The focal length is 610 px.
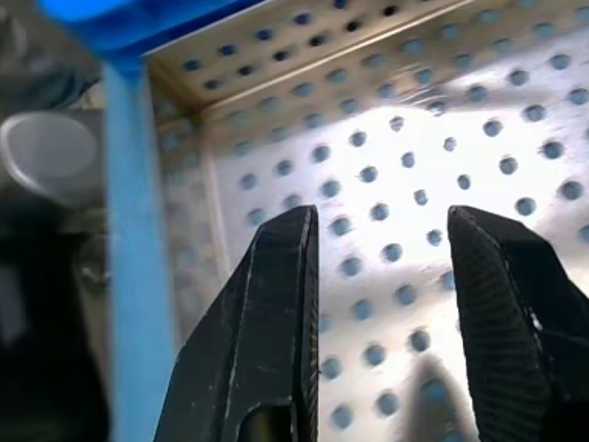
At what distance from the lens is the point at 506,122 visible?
21.3cm

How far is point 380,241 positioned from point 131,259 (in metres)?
0.093

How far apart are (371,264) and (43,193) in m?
0.276

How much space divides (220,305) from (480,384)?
0.120ft

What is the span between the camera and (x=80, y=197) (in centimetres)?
42.3

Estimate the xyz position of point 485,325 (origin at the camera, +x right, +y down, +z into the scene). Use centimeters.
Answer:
(2.5, 1.4, 8.1)

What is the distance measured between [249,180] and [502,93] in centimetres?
10.1

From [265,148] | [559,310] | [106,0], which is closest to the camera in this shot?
[559,310]

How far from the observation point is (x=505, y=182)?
207 mm

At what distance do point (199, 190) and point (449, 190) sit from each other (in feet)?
0.316

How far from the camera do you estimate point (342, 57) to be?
0.243 m

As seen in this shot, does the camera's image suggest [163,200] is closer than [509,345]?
No

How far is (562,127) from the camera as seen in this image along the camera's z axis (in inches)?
8.09

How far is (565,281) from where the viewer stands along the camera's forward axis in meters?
0.073

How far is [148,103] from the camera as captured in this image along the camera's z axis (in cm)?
23.0

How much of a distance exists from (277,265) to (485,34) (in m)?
0.182

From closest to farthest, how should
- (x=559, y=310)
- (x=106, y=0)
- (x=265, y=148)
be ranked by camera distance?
(x=559, y=310)
(x=106, y=0)
(x=265, y=148)

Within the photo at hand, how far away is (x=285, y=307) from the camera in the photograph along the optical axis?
71 millimetres

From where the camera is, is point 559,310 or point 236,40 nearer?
point 559,310

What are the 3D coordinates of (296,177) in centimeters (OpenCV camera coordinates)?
(0.1, -1.7, 23.5)

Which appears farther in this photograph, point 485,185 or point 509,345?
point 485,185

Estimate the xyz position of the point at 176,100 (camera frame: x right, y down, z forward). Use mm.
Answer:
(-48, -49, 245)

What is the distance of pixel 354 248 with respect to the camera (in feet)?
0.719
